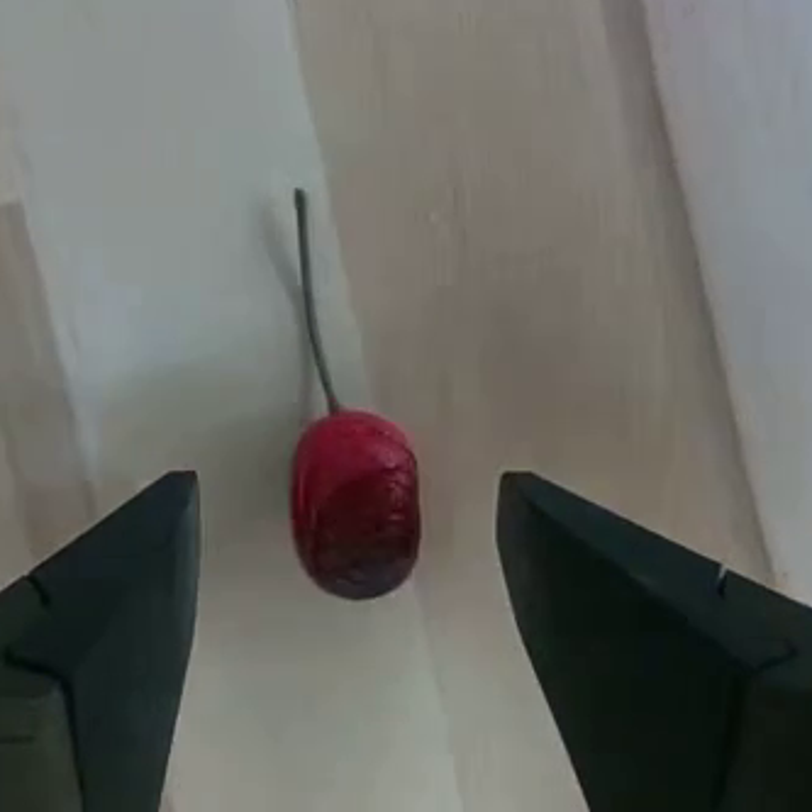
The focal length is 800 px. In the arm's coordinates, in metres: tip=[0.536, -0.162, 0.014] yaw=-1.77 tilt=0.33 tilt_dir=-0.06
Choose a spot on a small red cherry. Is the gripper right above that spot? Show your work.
Small red cherry: at (354, 501)
Spot straight below the gripper: (372, 502)
Gap right in the image ≈ -0.003 m
Gap up in the image ≈ 0.000 m
Image right, in the arm's axes = (cos(yaw), sin(yaw)) = (cos(-1.77), sin(-1.77)) = (-0.198, -0.980)
Image up, in the arm's axes = (-sin(yaw), cos(yaw)) = (0.980, -0.198)
Move = gap right × image right + gap up × image up = -0.003 × (-0.198, -0.980) + 0.000 × (0.980, -0.198) = (0.001, 0.003) m
New position = tip + move = (0.536, -0.162) + (0.001, 0.003) = (0.537, -0.159) m
Length of the move = √(0.001² + 0.003²) = 0.003 m
Lined up (within 0.02 m)? 0.003 < 0.02, so yes
